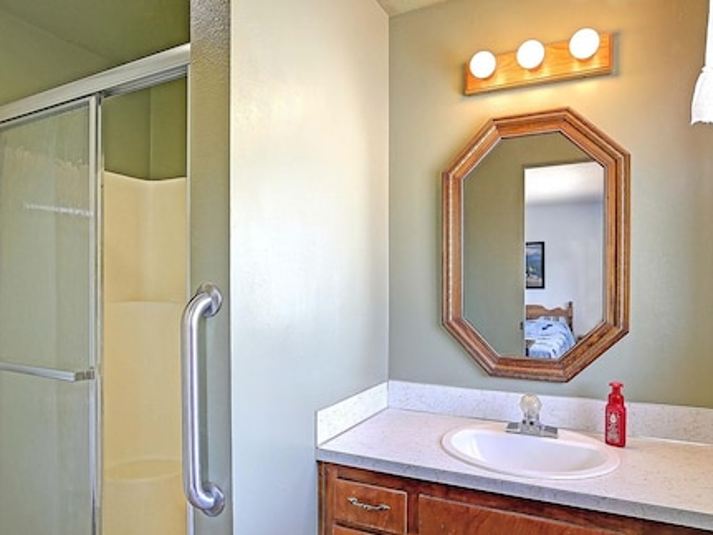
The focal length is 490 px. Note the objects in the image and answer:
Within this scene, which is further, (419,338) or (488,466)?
(419,338)

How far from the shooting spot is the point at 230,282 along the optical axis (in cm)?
118

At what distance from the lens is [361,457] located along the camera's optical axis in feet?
4.62

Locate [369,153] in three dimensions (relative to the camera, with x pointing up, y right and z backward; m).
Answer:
(0.44, 0.05, -1.93)

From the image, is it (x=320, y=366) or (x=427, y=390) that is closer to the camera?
(x=320, y=366)

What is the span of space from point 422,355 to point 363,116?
0.96 m

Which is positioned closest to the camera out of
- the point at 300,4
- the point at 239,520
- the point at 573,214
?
the point at 239,520

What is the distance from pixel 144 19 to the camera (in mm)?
1992

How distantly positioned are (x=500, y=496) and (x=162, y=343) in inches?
65.3

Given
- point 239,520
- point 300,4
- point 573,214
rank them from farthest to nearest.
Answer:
point 573,214 → point 300,4 → point 239,520

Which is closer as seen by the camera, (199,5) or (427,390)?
(199,5)

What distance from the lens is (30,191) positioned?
1.76 meters

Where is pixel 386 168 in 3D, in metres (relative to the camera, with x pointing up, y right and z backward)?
(0.40, 0.12, -2.06)

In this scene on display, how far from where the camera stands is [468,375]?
189cm

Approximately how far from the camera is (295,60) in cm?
145

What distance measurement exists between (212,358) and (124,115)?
4.82 ft

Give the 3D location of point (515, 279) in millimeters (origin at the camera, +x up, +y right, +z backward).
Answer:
(-48, 581, -1835)

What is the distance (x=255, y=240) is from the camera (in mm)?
1254

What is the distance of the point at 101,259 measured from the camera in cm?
173

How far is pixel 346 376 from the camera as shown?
5.59 ft

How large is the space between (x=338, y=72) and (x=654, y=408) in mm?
1536

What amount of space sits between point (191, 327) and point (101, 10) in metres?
1.51

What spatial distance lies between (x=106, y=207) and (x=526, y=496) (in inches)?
75.3
